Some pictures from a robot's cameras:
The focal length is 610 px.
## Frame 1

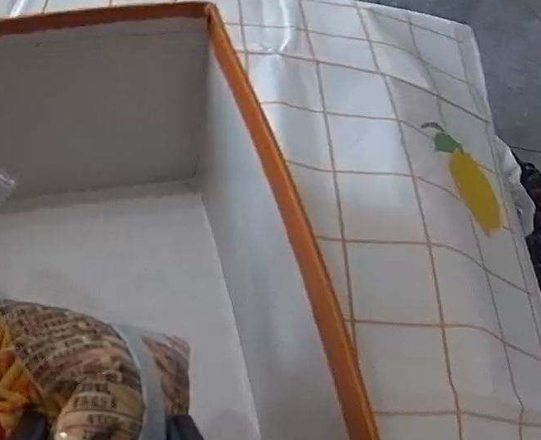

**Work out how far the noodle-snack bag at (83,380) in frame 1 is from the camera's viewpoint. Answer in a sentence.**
I'd say 0.122 meters.

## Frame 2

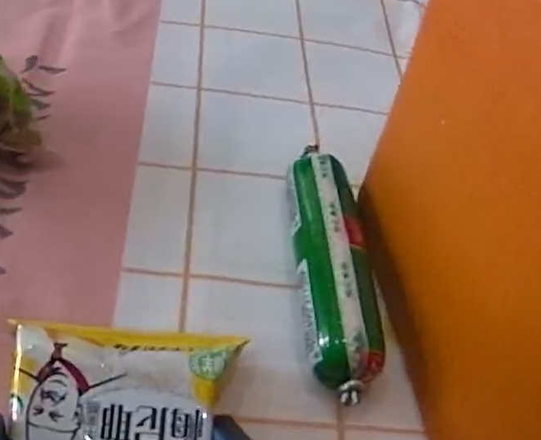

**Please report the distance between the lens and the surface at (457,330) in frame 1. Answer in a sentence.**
Its depth is about 0.311 meters.

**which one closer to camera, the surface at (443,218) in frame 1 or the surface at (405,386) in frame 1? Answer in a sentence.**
The nearer one is the surface at (405,386) in frame 1.

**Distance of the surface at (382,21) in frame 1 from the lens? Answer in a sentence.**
The surface at (382,21) in frame 1 sits about 0.483 meters away.

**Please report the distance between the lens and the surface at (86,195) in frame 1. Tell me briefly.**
Maybe 0.319 meters.

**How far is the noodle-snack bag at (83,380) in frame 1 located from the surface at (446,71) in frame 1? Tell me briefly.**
Just about 0.431 meters.

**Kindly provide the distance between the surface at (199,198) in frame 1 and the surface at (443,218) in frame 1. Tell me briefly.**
About 0.145 meters.

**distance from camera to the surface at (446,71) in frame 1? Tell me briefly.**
0.479 meters from the camera.

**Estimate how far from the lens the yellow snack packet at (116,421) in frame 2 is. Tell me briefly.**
0.127 meters.

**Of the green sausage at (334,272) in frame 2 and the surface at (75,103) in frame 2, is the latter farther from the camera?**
yes

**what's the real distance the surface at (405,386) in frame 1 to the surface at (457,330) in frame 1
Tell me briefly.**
Just about 0.047 meters.

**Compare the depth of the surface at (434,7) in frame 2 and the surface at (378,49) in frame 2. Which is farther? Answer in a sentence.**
It would be the surface at (378,49) in frame 2.

